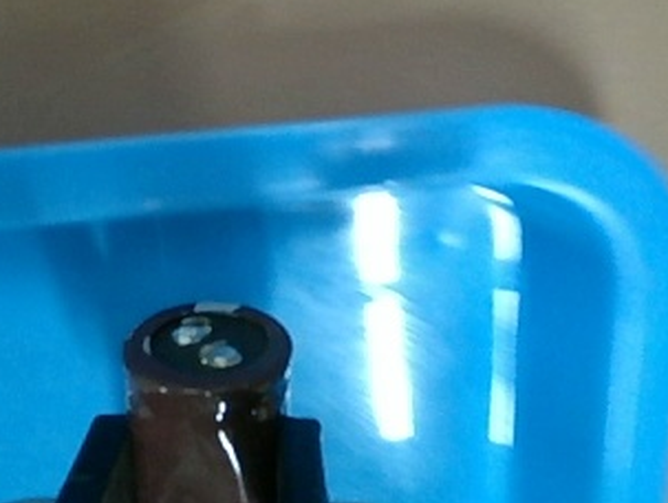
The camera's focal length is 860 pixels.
| measured depth of the capacitor near <203, 488> | 14.8 cm |
| pixel <5, 345> depth value | 18.1 cm |
| nearer item, pixel <267, 67> vs pixel <514, 466> | pixel <267, 67> |
| camera-to-pixel <164, 184> distance | 13.6 cm |
| distance camera to pixel <356, 347> | 19.2 cm |
